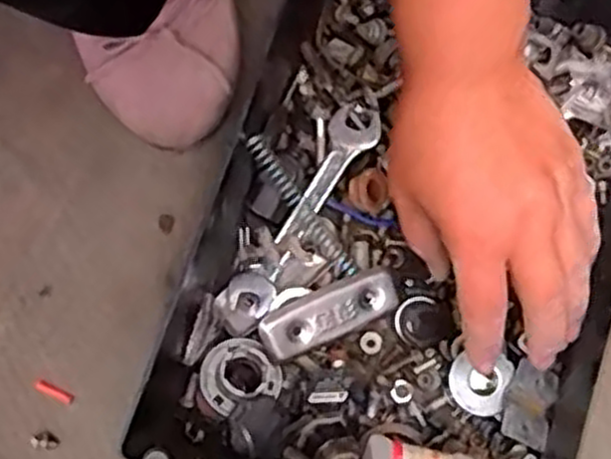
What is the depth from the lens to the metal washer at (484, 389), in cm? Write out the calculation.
Opposite edges: (447, 378), (512, 378)
True size across the line of sight ≈ 3.7 cm
Size in the image = 512 − 447 = 65 px
Focal length ≈ 800 px
Distance = focal length × true size / size in the image = 800 × 3.7 / 65 = 45.5 cm
